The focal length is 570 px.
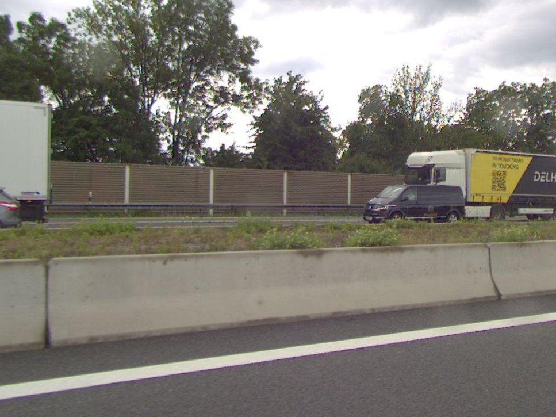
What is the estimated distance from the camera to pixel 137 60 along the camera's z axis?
36.3 m

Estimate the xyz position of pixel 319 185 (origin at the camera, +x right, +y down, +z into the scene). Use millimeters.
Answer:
(2904, -1499, 38520)

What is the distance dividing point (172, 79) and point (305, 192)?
1116 cm

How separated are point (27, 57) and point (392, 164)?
2865 centimetres

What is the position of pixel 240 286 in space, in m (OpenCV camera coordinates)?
(-0.42, 0.86, 6.58)

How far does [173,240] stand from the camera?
26.2 feet

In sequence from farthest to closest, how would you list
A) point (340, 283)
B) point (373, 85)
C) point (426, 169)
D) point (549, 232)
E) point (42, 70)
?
point (373, 85), point (42, 70), point (426, 169), point (549, 232), point (340, 283)

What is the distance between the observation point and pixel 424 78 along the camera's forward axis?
4733 centimetres

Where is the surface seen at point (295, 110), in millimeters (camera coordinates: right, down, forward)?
(1457, -7523, 44826)

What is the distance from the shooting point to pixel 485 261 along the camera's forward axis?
27.3 ft

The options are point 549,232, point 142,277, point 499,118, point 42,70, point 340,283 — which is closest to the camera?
point 142,277

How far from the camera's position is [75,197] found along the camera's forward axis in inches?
735

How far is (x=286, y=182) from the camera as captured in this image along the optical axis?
123ft

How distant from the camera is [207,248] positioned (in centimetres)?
712

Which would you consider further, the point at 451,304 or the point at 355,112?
the point at 355,112

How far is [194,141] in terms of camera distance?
40.2 metres

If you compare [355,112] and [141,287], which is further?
[355,112]

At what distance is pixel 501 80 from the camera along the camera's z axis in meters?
55.3

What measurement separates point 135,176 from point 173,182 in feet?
7.32

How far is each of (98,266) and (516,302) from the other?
217 inches

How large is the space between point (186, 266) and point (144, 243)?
158cm

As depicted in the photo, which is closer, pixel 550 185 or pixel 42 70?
pixel 550 185

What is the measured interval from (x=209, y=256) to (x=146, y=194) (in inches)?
1098
